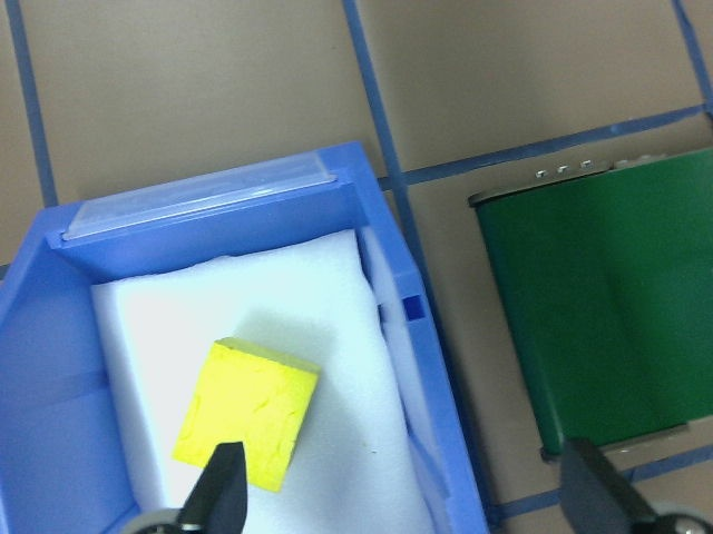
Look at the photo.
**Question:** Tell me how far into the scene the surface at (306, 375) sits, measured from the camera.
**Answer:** It's about 10.2 inches away.

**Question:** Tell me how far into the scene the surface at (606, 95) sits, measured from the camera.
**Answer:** It's about 14.8 inches away.

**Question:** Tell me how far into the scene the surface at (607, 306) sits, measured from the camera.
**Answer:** It's about 11.4 inches away.

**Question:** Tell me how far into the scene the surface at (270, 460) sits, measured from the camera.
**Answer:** It's about 10.0 inches away.

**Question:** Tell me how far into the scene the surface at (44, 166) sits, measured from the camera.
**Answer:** It's about 14.2 inches away.

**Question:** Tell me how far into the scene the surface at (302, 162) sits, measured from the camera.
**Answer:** It's about 12.4 inches away.

